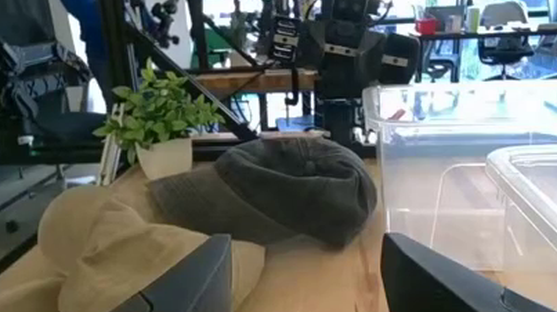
If the arm picks up the dark grey hat at pixel column 289, row 188 and sets it down on the curved brim at pixel column 199, row 203, is its sideways motion in the image rightward?
Options: yes | no
no
Tallying items from right to left across the image, does the dark grey hat at pixel column 289, row 188 get tallied before the curved brim at pixel column 199, row 203?
Options: yes | no
yes
